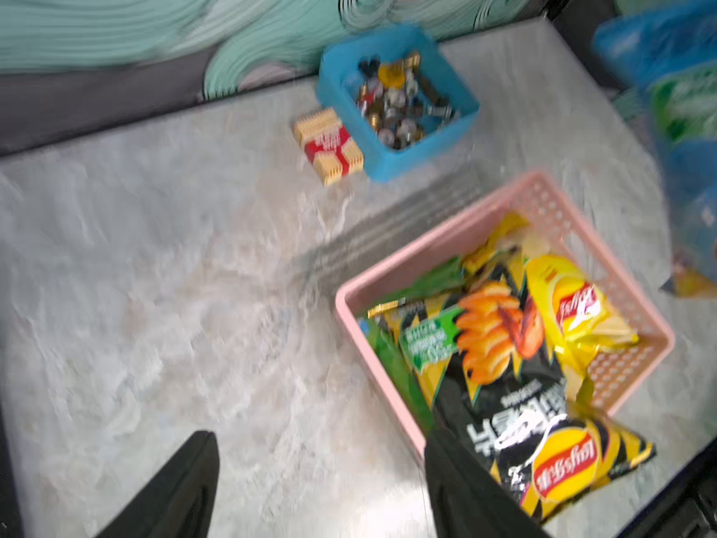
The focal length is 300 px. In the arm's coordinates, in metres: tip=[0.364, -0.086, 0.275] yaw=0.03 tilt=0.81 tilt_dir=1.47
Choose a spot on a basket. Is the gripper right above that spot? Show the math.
Basket: pixel (620, 370)
Spot straight below the gripper: (289, 401)
Error right in the image ≈ 0.381 m
Error up in the image ≈ 0.029 m
Image right, in the arm's axes = (cos(yaw), sin(yaw)) = (cos(0.03), sin(0.03)) = (1.000, 0.030)
Image up, in the arm's axes = (-sin(yaw), cos(yaw)) = (-0.030, 1.000)
Move = error right × image right + error up × image up = 0.381 × (1.000, 0.030) + 0.029 × (-0.030, 1.000) = (0.380, 0.040) m
Goal = tip + move = (0.364, -0.086) + (0.380, 0.040) = (0.744, -0.046) m
Length of the move = √(0.380² + 0.040²) = 0.382 m
Lined up (within 0.02 m)? 0.382 ≥ 0.02, so no
